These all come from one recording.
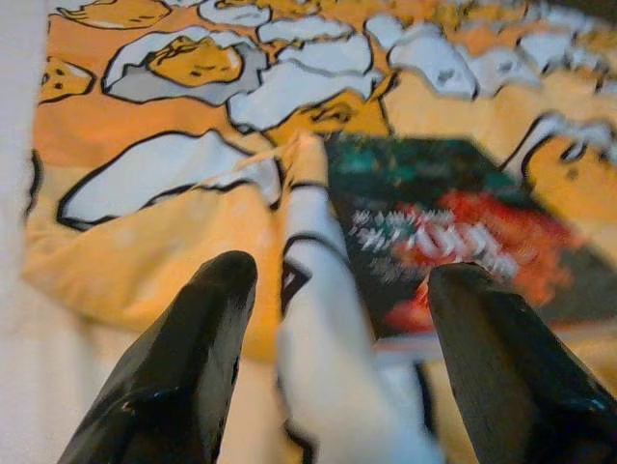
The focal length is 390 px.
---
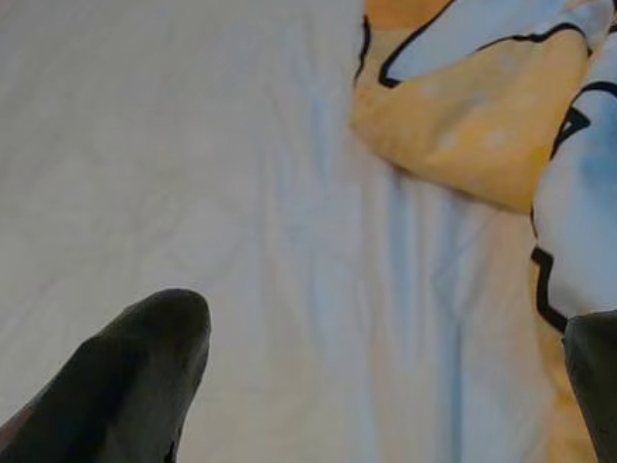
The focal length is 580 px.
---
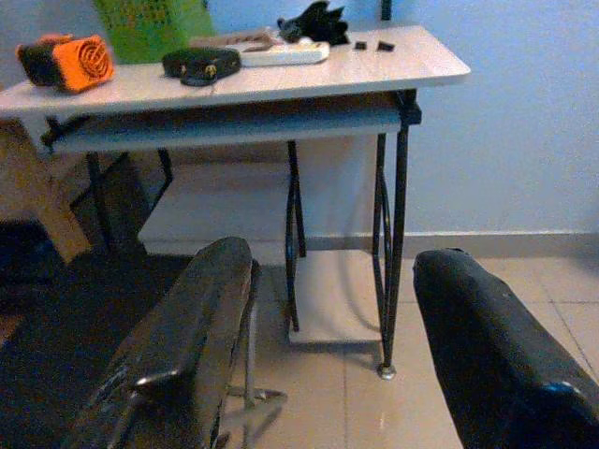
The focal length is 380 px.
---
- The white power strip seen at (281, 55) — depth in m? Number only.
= 0.569
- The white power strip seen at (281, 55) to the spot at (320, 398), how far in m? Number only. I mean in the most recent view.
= 0.741
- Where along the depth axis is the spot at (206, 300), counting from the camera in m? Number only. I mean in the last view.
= 0.070
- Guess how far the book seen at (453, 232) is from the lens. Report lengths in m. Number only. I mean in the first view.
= 0.227
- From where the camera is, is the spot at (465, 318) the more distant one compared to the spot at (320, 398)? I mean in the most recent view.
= no
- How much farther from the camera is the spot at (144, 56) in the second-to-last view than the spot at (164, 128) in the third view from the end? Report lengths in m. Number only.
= 0.279
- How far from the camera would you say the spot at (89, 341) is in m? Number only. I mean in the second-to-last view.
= 0.078
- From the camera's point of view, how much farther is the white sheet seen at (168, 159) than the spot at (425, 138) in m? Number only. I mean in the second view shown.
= 0.154
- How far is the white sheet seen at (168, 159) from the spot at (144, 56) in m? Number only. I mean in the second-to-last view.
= 0.196
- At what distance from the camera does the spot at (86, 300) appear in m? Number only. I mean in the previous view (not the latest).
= 0.406
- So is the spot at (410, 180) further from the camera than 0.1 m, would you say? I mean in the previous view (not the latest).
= yes
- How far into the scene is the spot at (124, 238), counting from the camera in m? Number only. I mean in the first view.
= 0.204
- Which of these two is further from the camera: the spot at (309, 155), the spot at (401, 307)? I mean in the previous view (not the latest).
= spot at (309, 155)
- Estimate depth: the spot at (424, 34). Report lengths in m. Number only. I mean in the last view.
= 0.680
